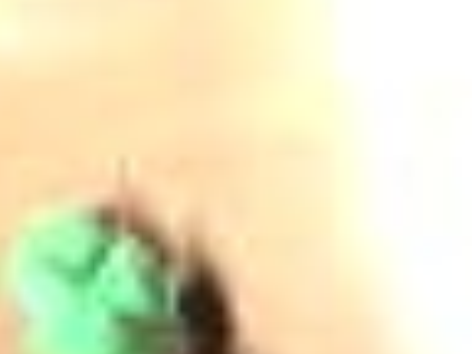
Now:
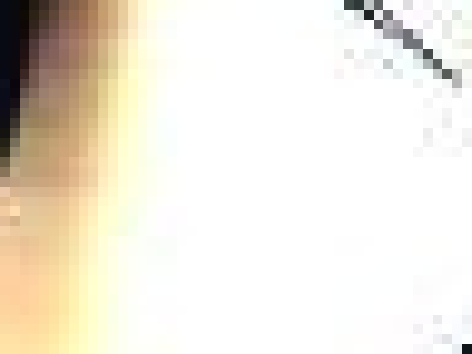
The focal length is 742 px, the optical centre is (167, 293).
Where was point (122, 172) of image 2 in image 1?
out of view
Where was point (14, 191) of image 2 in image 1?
out of view
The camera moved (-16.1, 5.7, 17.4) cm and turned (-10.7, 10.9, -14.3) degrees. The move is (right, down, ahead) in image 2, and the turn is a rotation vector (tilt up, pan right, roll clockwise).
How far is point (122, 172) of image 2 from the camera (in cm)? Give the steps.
In image 1: out of view, so can't triangulate
Estimated depth ≈ 17.4 cm
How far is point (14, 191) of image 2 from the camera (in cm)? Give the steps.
In image 1: out of view, so can't triangulate
Estimated depth ≈ 19.1 cm
